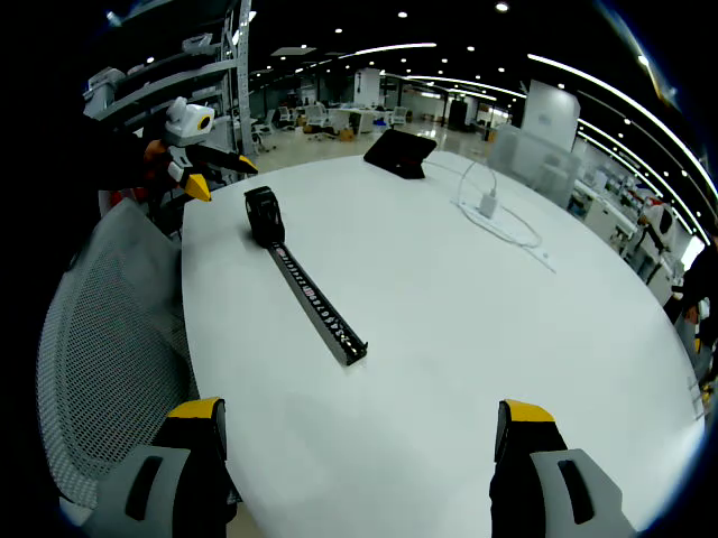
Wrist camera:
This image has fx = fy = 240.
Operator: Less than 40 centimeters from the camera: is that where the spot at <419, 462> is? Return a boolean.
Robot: True
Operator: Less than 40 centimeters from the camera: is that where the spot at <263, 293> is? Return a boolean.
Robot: True
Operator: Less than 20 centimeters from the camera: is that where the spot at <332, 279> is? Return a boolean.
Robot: False
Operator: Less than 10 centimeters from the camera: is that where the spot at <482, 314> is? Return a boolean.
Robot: False
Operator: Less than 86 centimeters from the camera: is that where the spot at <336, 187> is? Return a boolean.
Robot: True
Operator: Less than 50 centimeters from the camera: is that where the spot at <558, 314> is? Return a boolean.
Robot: True
